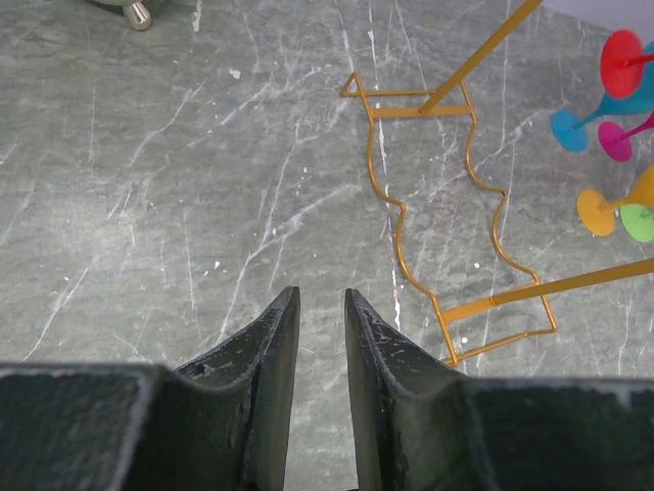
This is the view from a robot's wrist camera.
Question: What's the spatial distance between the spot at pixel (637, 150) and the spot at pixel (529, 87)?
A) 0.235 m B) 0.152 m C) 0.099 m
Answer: A

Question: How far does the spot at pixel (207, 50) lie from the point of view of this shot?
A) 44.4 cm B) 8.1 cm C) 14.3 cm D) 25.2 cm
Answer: A

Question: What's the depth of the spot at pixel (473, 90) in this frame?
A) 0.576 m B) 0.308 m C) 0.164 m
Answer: A

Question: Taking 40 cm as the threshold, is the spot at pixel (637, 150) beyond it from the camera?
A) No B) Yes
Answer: B

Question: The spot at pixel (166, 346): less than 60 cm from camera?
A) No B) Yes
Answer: B

